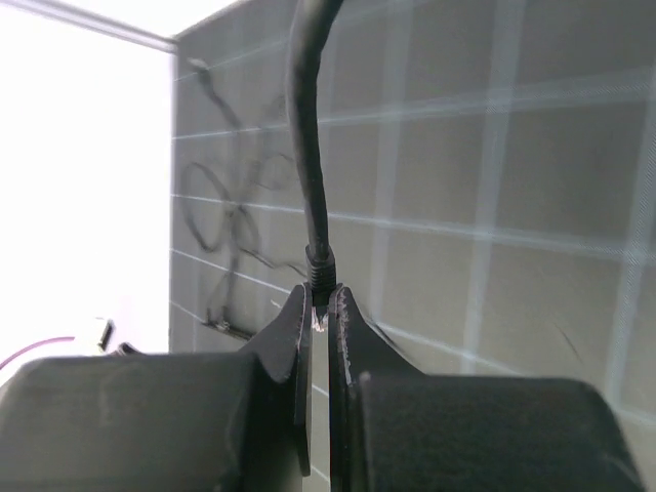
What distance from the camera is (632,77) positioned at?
0.26m

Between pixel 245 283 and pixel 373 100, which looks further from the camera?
pixel 245 283

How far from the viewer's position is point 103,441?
0.03m

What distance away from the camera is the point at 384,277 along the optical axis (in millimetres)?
411

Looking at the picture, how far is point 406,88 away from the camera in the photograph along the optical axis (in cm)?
37.9

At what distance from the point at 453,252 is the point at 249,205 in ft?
1.08

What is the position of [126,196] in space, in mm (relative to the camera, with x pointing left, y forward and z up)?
(397, 781, 96)

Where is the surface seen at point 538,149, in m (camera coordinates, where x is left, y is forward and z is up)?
(-0.156, 0.297, 0.072)

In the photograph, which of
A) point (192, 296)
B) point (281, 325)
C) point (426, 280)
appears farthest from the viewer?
point (192, 296)

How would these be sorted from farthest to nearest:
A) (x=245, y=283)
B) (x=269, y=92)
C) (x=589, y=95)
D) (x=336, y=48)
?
(x=245, y=283) > (x=269, y=92) > (x=336, y=48) > (x=589, y=95)

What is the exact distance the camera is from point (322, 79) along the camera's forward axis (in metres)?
0.46

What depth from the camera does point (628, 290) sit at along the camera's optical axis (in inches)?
10.32

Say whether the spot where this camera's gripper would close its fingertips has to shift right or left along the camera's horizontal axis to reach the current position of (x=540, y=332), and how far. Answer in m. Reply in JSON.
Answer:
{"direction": "right", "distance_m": 0.163}

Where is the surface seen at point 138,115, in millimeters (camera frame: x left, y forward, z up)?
(370, 772, 252)

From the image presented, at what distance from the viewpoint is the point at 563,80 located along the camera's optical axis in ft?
0.93

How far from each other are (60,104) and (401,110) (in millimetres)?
624

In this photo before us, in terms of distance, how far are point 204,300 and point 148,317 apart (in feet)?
0.74

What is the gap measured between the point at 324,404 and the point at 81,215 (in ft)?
1.87

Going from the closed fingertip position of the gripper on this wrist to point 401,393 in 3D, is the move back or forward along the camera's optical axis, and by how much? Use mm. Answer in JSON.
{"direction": "back", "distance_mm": 112}

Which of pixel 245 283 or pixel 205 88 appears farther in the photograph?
pixel 205 88

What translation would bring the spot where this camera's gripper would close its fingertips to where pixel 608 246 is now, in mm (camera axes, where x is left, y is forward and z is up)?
(-191, 119, 17)

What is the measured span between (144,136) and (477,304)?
712 mm

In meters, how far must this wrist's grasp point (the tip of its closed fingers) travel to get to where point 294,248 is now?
0.37

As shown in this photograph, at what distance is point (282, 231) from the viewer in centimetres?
53.1

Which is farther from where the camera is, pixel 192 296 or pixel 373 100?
pixel 192 296

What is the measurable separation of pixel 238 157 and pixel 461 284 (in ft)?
1.28

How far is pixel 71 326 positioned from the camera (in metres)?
0.75
